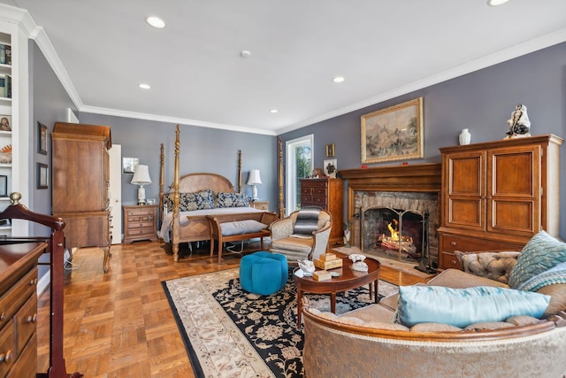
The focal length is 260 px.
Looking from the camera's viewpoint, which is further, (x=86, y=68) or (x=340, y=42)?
(x=86, y=68)

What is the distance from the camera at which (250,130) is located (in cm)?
699

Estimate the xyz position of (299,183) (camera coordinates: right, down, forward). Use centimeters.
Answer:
(44, -14, 682)

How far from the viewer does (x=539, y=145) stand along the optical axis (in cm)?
246

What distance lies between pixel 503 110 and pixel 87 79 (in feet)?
18.3

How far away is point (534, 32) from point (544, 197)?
1.71m

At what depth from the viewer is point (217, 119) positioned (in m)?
6.09

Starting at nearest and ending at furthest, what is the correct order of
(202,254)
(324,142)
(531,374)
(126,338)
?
(531,374) → (126,338) → (202,254) → (324,142)

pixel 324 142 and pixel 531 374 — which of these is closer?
pixel 531 374

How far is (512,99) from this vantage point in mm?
2963

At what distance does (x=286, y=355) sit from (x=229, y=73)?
3.36 m

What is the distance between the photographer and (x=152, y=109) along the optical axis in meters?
5.25

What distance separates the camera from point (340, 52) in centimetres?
301

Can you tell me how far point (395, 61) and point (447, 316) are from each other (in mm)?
3222

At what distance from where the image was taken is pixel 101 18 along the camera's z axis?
240 centimetres

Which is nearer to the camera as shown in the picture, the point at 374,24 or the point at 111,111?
the point at 374,24

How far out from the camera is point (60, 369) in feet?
4.60

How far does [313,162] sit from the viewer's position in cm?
603

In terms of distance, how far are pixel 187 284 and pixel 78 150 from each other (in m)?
2.31

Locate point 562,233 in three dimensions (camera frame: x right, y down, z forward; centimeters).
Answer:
(289, 46, 265)

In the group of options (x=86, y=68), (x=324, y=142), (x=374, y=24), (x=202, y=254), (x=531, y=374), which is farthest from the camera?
(x=324, y=142)

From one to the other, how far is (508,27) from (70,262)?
20.3 ft

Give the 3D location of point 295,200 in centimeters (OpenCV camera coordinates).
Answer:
(35, 31, 693)
